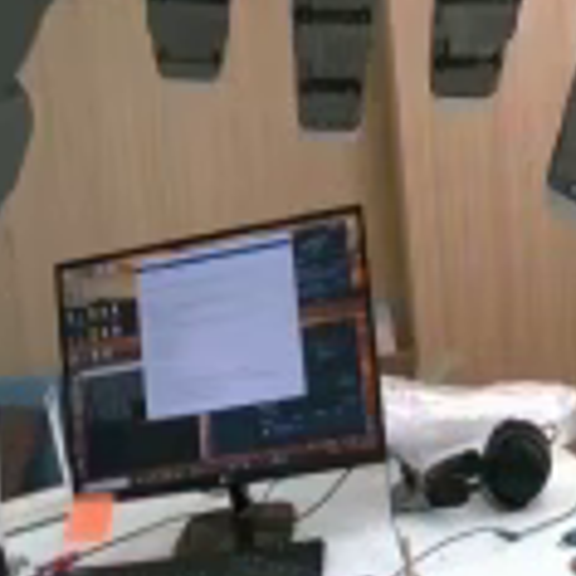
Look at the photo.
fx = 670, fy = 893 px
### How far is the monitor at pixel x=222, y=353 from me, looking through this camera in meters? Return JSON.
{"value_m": 1.12}

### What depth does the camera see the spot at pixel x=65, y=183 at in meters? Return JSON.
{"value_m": 2.76}

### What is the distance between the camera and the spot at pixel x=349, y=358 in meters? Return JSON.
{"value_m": 1.09}

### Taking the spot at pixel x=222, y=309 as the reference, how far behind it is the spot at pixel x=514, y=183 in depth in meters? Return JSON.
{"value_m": 1.52}

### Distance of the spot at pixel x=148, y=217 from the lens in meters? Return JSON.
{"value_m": 2.77}

